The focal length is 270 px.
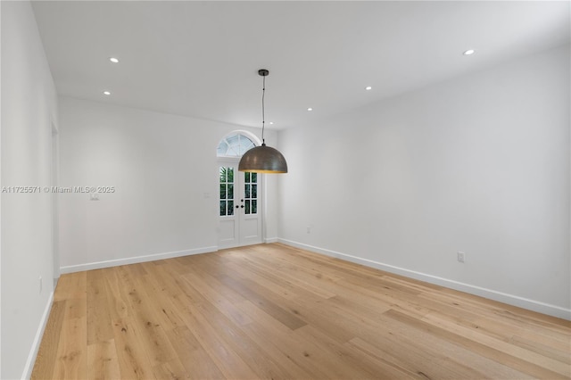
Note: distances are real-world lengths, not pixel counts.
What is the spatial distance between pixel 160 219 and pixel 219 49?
350cm

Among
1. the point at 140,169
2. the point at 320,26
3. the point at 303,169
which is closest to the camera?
the point at 320,26

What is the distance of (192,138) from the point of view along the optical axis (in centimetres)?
543

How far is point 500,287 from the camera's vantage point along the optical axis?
3.15 m

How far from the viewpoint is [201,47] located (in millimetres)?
2746

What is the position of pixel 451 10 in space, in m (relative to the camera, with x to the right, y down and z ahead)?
(1.37, -1.48, 2.19)

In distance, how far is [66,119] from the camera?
423 centimetres

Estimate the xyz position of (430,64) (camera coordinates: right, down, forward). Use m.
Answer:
(1.71, -1.48, 3.13)

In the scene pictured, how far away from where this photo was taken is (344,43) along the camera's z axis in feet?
8.77

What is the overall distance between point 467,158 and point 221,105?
12.5 ft

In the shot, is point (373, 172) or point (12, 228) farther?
point (373, 172)

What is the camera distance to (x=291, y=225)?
20.8 ft

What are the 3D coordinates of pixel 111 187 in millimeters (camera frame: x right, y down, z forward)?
(-3023, -39, 4598)

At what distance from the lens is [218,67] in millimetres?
3182

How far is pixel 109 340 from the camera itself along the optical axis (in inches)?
92.8

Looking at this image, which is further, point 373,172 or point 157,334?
point 373,172

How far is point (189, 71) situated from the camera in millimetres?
3299

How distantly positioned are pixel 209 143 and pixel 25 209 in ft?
12.8

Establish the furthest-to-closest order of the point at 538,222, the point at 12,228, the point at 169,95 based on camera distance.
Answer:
the point at 169,95 → the point at 538,222 → the point at 12,228

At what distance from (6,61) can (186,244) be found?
13.9 ft

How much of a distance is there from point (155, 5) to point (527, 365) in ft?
13.3

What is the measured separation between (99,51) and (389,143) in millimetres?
4012
